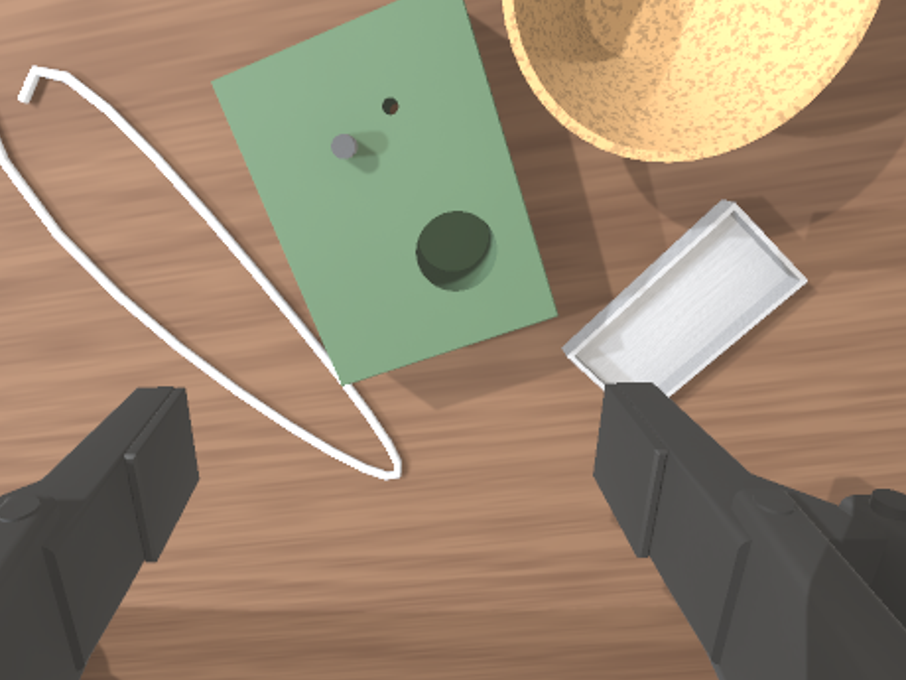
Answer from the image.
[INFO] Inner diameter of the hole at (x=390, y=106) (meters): 0.005
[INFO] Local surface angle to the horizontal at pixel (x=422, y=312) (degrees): 0
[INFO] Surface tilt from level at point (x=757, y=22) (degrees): 55
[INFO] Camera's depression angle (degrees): 71
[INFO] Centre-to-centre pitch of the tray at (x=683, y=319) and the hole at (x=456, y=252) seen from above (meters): 0.096
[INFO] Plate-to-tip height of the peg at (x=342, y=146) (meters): 0.007
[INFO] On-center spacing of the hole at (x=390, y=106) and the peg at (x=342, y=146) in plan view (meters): 0.019
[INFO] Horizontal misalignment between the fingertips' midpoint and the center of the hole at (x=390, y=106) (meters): 0.064
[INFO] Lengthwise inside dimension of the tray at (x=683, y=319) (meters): 0.079
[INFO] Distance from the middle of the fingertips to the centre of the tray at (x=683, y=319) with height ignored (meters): 0.107
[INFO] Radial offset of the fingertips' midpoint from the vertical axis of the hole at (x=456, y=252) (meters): 0.023
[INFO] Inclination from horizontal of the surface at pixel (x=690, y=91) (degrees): 55
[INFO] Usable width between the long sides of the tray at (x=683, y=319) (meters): 0.039
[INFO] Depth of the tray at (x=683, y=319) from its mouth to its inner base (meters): 0.009
